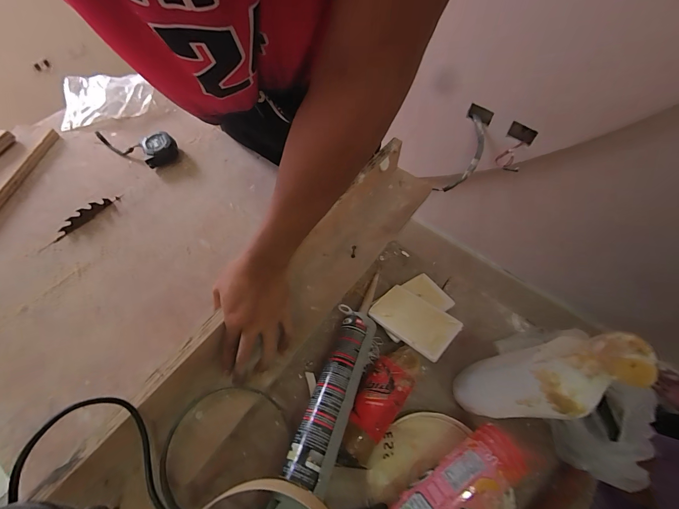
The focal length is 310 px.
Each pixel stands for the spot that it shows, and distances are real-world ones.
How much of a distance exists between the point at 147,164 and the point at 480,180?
1282mm

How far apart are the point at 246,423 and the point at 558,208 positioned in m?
1.178

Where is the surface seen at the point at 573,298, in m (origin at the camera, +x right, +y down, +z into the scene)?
(0.832, 0.157, 1.097)

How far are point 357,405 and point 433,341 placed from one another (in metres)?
0.137

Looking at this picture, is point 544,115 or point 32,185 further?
point 544,115

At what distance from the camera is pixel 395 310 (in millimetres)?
473

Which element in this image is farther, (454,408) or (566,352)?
(454,408)

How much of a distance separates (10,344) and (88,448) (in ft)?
0.919

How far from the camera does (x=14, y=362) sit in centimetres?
45.9

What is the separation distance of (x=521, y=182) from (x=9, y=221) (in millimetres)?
1526

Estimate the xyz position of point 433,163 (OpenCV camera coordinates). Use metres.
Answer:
(0.325, -0.313, 1.062)

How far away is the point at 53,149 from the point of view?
0.675 meters

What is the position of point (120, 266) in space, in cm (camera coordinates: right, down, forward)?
(-38.1, 2.2, 53.7)

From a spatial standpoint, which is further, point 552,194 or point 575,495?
point 552,194

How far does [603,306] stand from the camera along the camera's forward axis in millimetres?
969

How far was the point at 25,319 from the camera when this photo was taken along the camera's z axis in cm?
49.1

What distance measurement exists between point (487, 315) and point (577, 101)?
698 millimetres

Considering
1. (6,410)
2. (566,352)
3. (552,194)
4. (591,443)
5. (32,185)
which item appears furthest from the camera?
(552,194)

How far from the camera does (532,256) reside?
126.8cm

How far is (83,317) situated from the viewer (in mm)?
495

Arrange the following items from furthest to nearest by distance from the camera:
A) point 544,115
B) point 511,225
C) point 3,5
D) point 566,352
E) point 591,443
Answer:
point 3,5, point 511,225, point 544,115, point 591,443, point 566,352

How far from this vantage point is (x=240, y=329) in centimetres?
40.9

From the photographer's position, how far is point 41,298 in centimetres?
51.1
